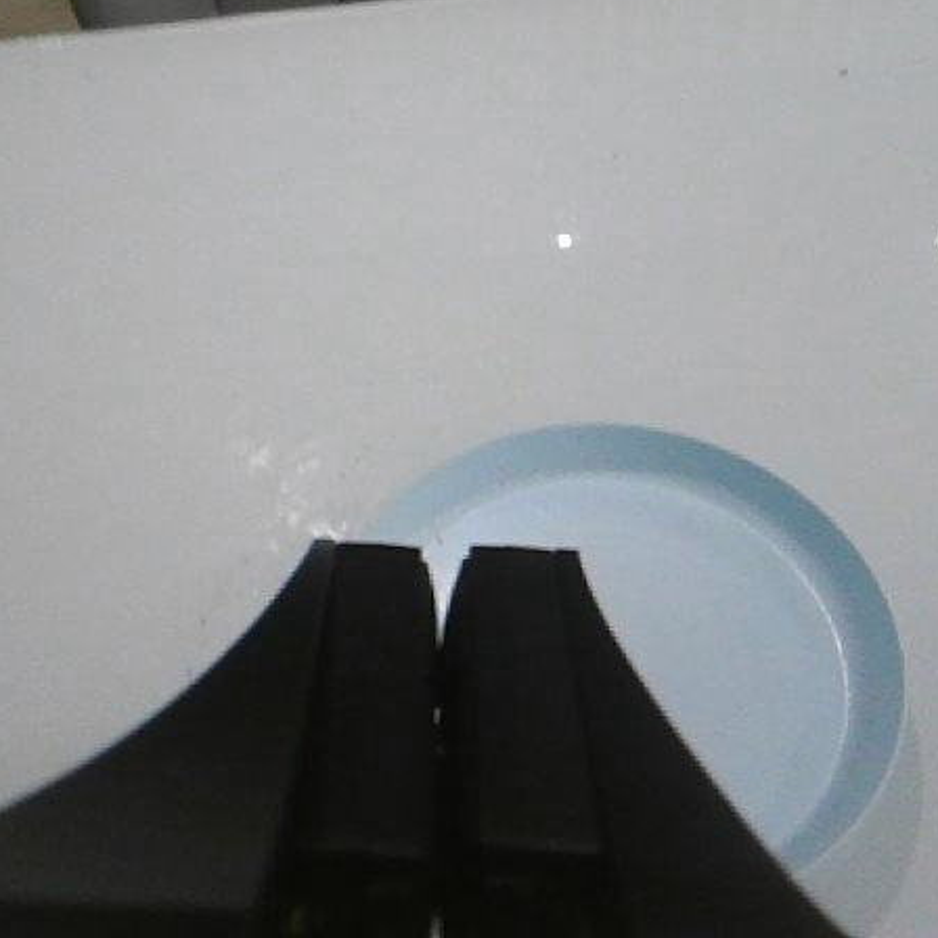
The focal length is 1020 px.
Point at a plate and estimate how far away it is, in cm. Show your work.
Pixel: (750, 614)
Edges: (487, 444), (892, 755)
Size in the image = √((892 − 487)² + (755 − 444)²) = 511 px
Physical size ≈ 18.4 cm
Distance = focal length × physical size ÷ size in the image = 1020 × 18.4 ÷ 511 = 36.7 cm
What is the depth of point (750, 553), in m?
0.377
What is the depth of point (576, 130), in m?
0.596
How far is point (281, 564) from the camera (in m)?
0.391
